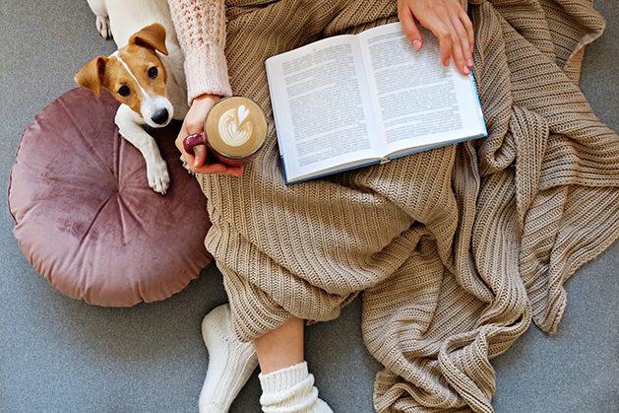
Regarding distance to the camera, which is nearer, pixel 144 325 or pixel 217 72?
pixel 217 72

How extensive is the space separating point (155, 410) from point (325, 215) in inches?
26.8

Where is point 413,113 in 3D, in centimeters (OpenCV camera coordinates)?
(22, -19, 116)

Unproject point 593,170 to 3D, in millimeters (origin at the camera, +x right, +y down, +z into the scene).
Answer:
(681, -87, 1339)

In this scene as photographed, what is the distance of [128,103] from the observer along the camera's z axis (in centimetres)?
114

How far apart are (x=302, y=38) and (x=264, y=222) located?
443mm

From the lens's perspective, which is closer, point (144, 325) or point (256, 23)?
point (256, 23)

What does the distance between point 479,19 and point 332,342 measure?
87cm

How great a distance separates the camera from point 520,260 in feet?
4.39

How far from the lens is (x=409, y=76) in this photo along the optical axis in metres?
1.17

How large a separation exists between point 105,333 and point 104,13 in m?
0.84

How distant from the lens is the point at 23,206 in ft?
4.28

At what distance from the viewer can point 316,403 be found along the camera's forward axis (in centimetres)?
131

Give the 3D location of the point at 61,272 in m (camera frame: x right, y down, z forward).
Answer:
(-0.58, 0.15, 1.30)

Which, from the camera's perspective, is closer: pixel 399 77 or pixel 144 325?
pixel 399 77

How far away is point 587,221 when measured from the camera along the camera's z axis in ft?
4.39

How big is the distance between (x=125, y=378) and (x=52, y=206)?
47 cm

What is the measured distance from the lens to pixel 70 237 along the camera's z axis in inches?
50.9

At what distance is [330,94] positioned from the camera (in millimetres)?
1183

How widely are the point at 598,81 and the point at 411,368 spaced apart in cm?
90

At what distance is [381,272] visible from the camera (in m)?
1.28
